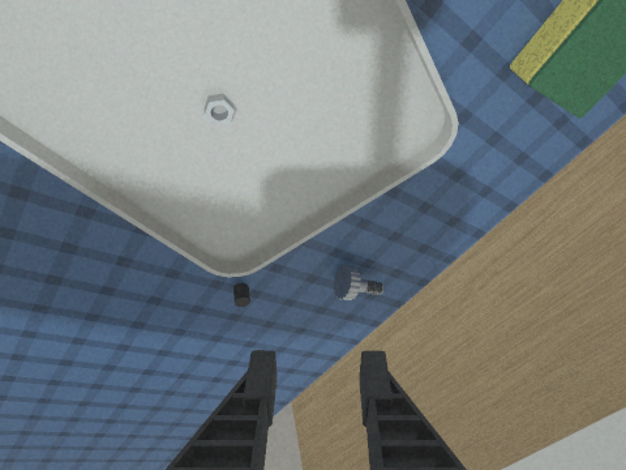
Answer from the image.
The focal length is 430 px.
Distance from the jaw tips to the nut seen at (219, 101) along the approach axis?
0.226 metres forward.
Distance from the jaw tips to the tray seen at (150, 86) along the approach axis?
0.224 metres forward.
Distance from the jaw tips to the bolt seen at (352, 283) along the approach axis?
0.279 metres forward.
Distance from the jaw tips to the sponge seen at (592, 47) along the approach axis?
0.255 metres forward.
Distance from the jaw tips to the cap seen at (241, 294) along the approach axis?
0.271 metres forward.
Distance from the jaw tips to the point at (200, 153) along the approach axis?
0.242 metres forward.
